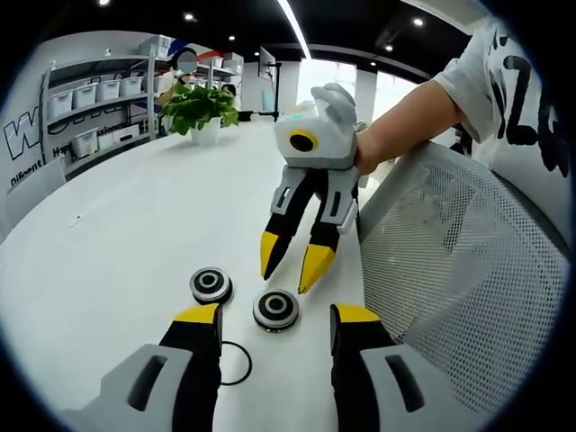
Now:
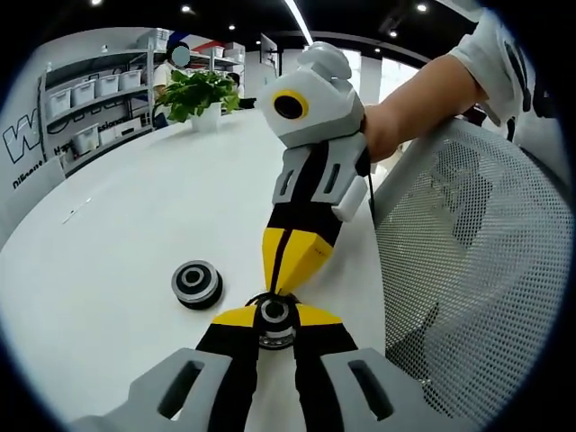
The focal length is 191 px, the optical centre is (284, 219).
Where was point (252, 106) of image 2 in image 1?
[249, 119]
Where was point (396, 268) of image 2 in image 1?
[379, 275]
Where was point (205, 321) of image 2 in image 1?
hidden
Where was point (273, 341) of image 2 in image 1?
[274, 329]
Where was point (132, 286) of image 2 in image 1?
[149, 288]
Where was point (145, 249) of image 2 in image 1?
[159, 256]
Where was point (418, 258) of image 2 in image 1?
[398, 266]
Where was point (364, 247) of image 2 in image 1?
[351, 256]
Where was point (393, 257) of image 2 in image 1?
[377, 266]
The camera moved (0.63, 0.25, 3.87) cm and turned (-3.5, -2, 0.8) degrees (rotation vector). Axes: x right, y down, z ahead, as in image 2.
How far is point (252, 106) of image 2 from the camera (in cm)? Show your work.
Match in image 1: (249, 119)
Lens distortion: too large to triangulate
Depth by eye ≈ 170.2 cm
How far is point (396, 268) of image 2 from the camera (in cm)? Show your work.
Match in image 1: (379, 275)
Lens distortion: too large to triangulate
Depth by eye ≈ 19.2 cm
